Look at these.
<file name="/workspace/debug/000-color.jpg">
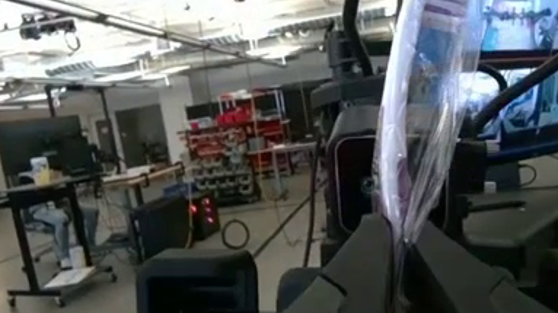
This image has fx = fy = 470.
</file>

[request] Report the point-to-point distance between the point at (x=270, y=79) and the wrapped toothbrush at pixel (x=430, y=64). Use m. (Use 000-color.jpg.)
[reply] 5.60
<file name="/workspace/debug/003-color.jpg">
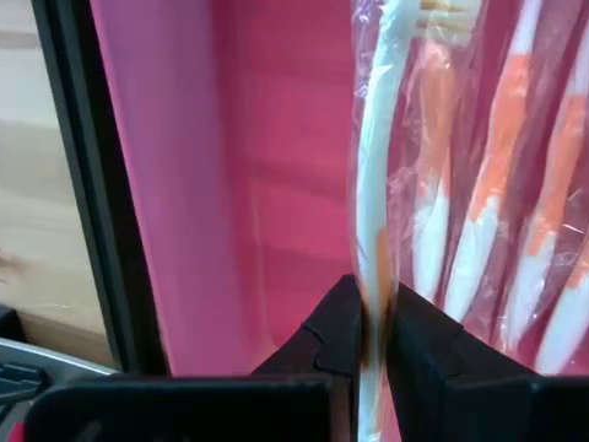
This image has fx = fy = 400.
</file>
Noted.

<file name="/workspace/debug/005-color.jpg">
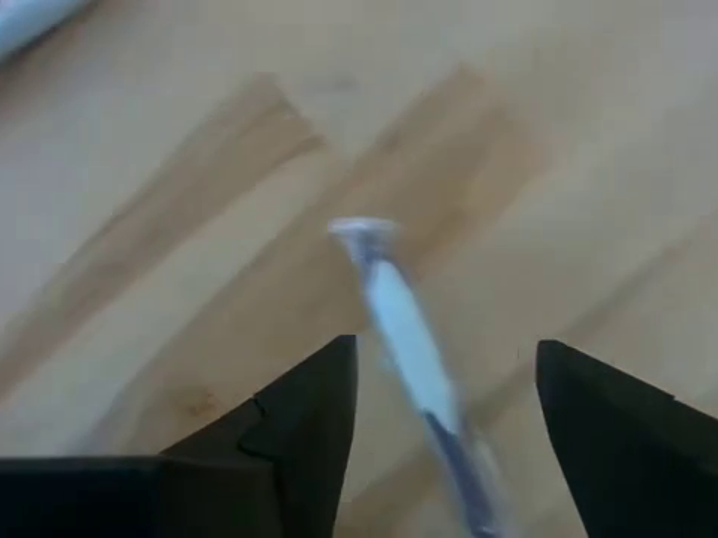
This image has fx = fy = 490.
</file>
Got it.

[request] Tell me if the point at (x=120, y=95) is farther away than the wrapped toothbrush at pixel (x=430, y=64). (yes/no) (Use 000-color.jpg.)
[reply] Yes.
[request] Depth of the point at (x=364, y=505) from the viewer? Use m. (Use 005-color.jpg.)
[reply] 0.17
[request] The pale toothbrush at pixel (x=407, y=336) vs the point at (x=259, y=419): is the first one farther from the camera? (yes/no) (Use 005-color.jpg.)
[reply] Yes.
